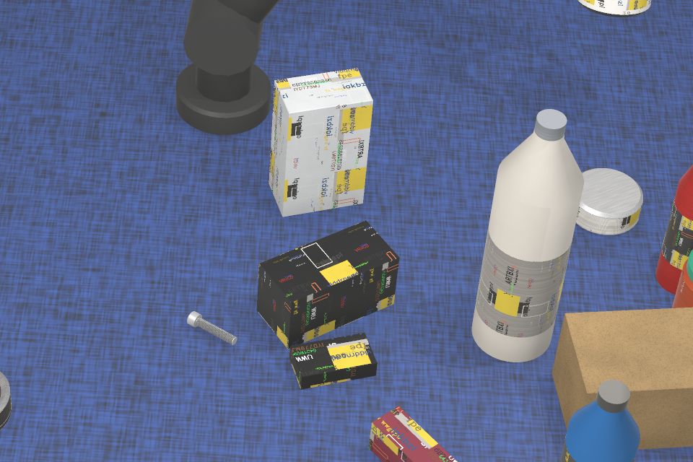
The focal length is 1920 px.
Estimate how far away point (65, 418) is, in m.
1.983
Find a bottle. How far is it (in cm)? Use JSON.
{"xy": [528, 244], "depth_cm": 195.6}
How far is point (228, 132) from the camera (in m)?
2.304
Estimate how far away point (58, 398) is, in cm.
200.1
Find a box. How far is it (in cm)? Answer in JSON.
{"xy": [333, 360], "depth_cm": 203.6}
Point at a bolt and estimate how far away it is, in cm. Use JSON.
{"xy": [210, 328], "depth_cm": 207.2}
